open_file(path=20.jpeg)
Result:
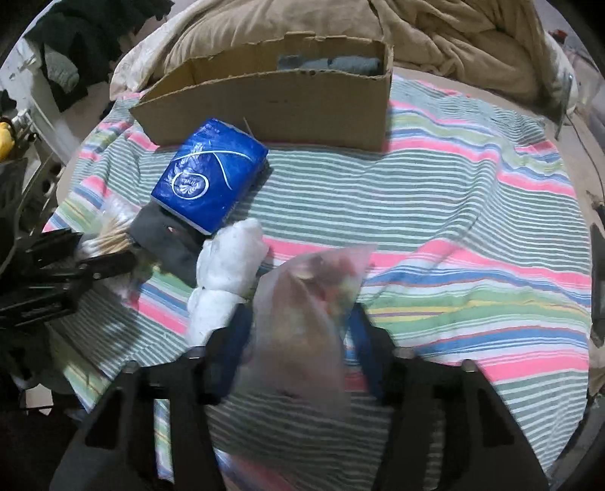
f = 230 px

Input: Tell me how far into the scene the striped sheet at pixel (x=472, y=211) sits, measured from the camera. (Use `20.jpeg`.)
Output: 12.0 centimeters.
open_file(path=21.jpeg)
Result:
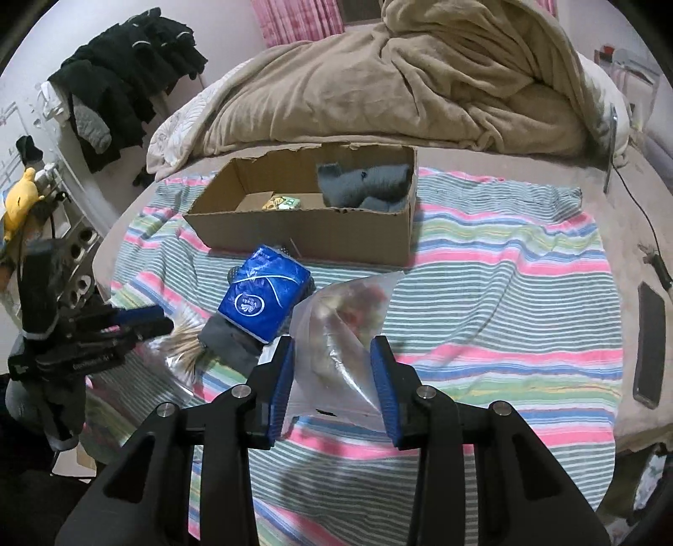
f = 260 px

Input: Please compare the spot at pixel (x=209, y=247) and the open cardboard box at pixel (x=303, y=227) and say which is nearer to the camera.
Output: The open cardboard box at pixel (x=303, y=227).
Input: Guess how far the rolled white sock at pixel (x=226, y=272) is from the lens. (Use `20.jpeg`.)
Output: 12.5 centimeters.
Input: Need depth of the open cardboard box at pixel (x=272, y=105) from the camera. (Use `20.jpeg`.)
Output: 14.8 centimeters.
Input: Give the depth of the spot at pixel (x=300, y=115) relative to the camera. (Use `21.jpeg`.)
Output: 46.9 centimeters.
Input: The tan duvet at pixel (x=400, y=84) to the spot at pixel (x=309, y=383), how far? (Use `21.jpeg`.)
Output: 50.3 centimeters.
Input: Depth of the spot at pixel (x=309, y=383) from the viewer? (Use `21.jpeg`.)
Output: 11.3 centimeters.
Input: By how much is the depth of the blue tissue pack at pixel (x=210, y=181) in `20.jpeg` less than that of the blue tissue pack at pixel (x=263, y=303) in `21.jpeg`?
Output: 7.0 centimeters.
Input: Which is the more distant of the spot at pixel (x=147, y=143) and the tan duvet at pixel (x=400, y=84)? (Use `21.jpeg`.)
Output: The spot at pixel (x=147, y=143).
